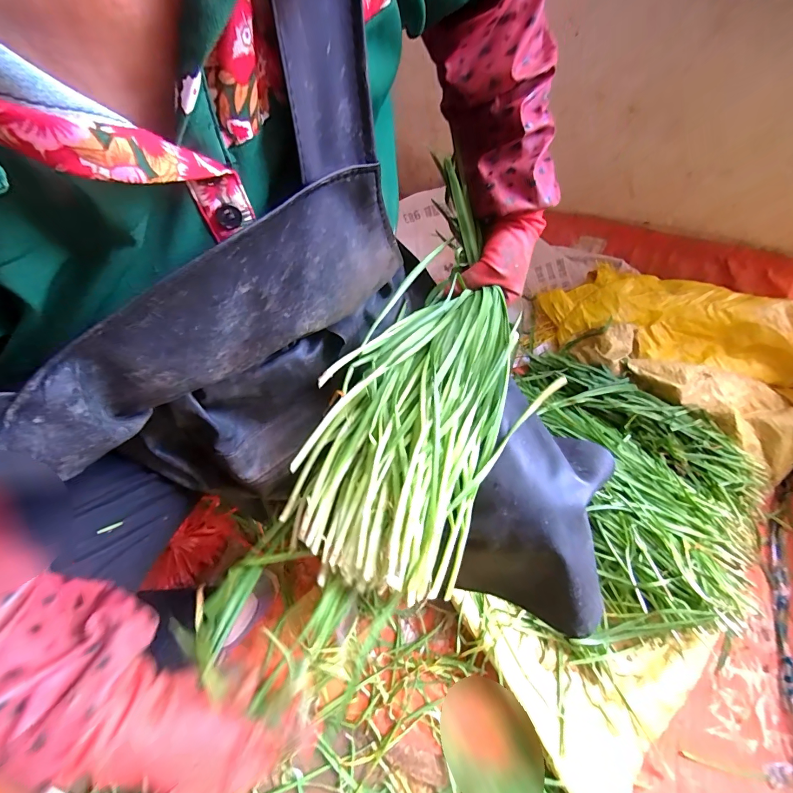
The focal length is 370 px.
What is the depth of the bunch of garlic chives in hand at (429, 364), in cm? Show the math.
Endpoints: (463, 183), (280, 522)
Physical size ≈ 36.4 cm
Size in the image = √((463 − 280)² + (522 − 183)²) = 385 px
Distance = focal length × physical size / size in the image = 370 × 36.4 / 385 = 35.0 cm
